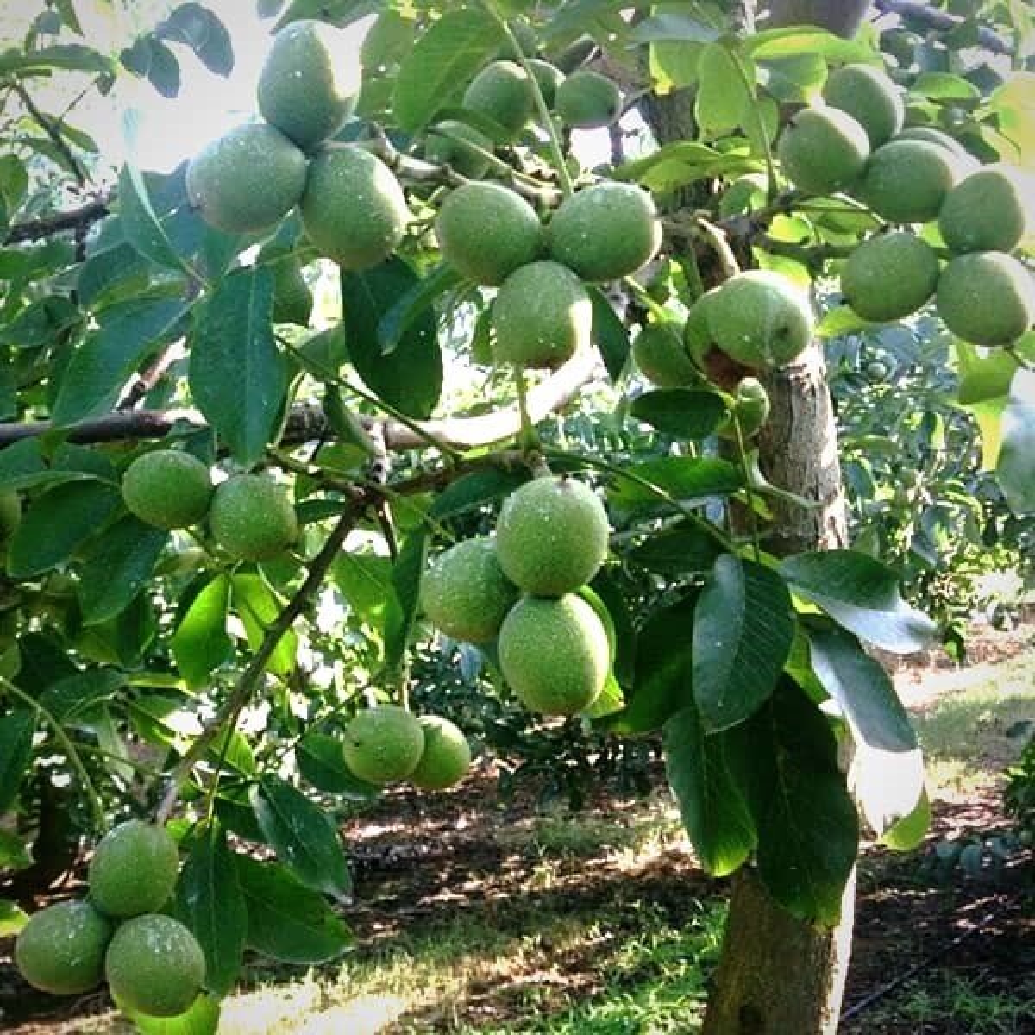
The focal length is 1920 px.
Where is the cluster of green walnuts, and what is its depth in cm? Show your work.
Position in the image: (532, 594)
Opposite edges: (523, 485), (542, 713)
Size in the image = √((542 − 523)² + (713 − 485)²) = 229 px
True size ≈ 9.3 cm
Depth = focal length × true size ÷ size in the image = 1920 × 9.3 ÷ 229 = 78.0 cm
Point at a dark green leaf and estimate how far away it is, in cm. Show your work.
Position in the image: (238, 364)
Opposite edges: (237, 273), (244, 464)
Size in the image = √((244 − 237)² + (464 − 273)²) = 191 px
True size ≈ 8.4 cm
Depth = focal length × true size ÷ size in the image = 1920 × 8.4 ÷ 191 = 84.4 cm
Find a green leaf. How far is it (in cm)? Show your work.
Position in the image: (801, 808)
Opposite edges: (784, 682), (820, 923)
Size in the image = √((820 − 784)² + (923 − 682)²) = 244 px
True size ≈ 11.3 cm
Depth = focal length × true size ÷ size in the image = 1920 × 11.3 ÷ 244 = 88.9 cm
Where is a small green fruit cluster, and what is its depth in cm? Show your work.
Position in the image: (916, 197)
Opposite edges: (823, 94), (1020, 335)
Size in the image = √((1020 − 823)² + (335 − 94)²) = 311 px
True size ≈ 14.2 cm
Depth = focal length × true size ÷ size in the image = 1920 × 14.2 ÷ 311 = 87.7 cm
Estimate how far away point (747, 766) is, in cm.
88.9
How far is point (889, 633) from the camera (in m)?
0.873
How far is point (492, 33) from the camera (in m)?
0.879
